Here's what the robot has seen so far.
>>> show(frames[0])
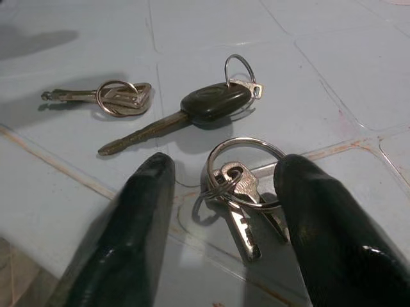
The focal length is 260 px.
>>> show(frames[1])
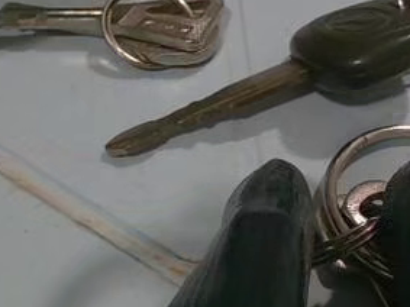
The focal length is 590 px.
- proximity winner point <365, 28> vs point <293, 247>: Point <293, 247>
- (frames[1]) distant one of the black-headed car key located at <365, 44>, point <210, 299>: The black-headed car key located at <365, 44>
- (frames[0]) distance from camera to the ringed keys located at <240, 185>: 11 cm
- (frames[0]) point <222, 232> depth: 10 cm
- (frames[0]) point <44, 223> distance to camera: 10 cm
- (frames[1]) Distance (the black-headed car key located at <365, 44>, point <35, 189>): 7 cm
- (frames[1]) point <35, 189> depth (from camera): 13 cm
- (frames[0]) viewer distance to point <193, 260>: 9 cm
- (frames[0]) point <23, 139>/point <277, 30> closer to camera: Point <23, 139>
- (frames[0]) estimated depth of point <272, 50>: 20 cm
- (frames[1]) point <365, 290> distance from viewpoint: 11 cm
